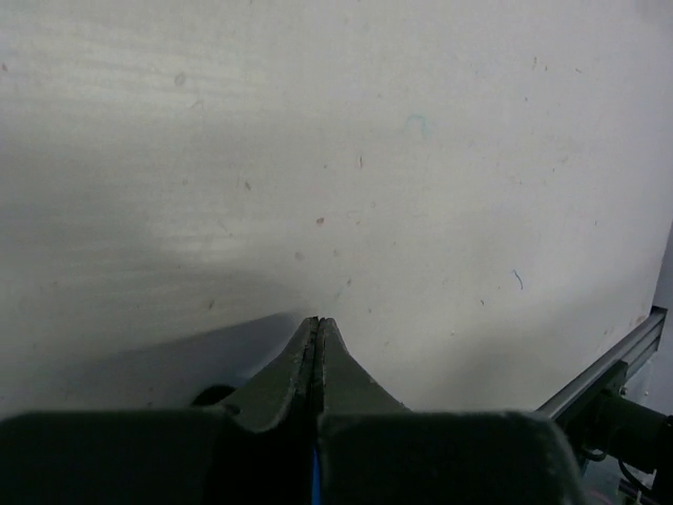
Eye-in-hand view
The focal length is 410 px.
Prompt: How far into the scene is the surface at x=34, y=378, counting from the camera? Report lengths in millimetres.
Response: It's 105 millimetres away.

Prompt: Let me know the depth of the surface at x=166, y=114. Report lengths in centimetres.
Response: Somewhere near 11.2 centimetres.

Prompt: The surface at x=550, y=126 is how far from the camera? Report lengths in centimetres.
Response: 26.2 centimetres.

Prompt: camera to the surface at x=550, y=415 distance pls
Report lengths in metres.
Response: 0.371 metres from the camera.

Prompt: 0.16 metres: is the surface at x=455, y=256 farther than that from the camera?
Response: yes

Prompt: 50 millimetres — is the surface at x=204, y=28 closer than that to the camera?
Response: no

